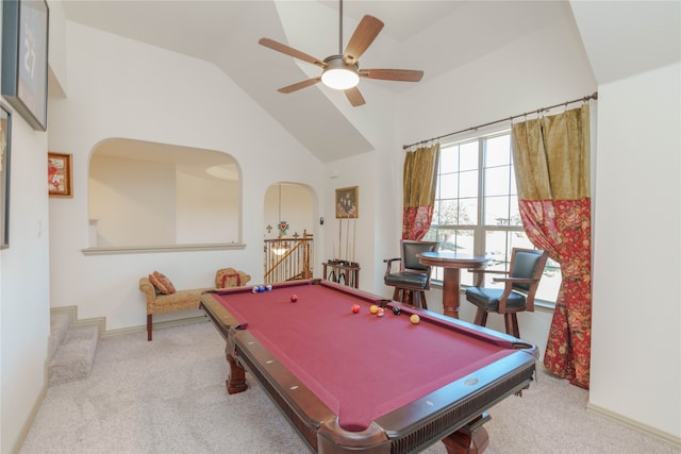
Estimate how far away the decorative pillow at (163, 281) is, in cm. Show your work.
Opposite edges: (153, 271), (169, 295)
Real span ≈ 33.2 cm
Apparent span = √((169 − 153)² + (295 − 271)²) = 29 px
Focal length ≈ 310 px
Depth = focal length × real span ÷ apparent span = 310 × 33.2 ÷ 29 = 354.9 cm
